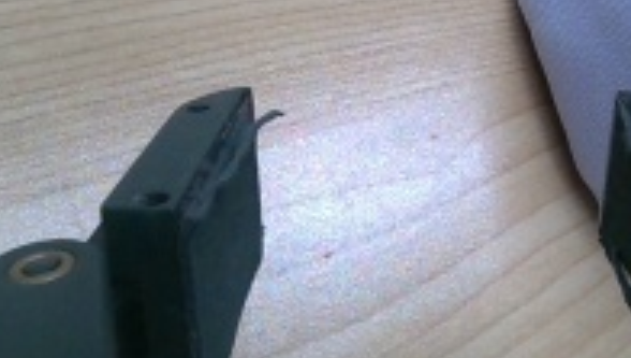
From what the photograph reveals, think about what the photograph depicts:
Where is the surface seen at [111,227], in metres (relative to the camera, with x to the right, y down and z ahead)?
(-0.021, 0.005, 0.077)

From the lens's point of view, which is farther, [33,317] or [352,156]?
[352,156]

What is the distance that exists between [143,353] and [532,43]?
0.137m

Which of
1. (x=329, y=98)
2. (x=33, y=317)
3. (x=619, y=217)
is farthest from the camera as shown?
(x=329, y=98)

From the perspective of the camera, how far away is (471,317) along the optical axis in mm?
139

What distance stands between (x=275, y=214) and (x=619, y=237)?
6.5cm

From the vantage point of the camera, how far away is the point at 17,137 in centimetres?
12.9

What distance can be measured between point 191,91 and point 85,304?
3.11 inches

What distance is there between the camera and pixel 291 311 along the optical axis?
0.130 metres

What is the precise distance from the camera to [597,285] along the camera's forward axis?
0.497 ft

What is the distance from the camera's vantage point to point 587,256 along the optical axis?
0.154 meters

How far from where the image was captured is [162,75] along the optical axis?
0.469 ft

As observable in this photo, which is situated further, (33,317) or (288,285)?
(288,285)

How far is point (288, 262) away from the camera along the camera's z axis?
0.133 meters

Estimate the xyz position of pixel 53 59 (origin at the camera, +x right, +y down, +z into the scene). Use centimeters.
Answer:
(-4.9, -2.3, 13.8)

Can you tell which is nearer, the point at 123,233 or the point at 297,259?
the point at 123,233

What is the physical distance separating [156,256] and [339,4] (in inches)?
4.09

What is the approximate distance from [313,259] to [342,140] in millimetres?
28

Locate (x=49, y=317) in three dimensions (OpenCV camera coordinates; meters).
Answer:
(-0.025, 0.013, 0.069)

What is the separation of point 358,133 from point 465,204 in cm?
2.8

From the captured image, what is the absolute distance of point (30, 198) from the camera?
4.93 inches

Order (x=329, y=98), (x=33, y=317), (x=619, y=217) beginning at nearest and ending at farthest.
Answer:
(x=33, y=317) → (x=619, y=217) → (x=329, y=98)

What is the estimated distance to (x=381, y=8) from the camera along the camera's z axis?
16.8cm
